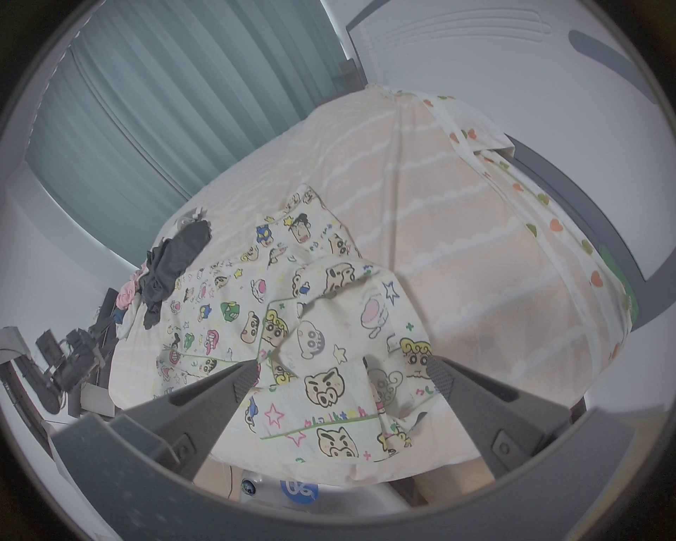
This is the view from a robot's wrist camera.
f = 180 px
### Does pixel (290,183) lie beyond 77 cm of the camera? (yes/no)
no

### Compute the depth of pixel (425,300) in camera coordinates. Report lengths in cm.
19.0 cm

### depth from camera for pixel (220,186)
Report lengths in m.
0.883 m

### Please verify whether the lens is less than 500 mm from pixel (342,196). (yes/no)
yes

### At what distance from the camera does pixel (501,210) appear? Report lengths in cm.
18.7 cm

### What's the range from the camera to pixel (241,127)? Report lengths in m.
1.060 m

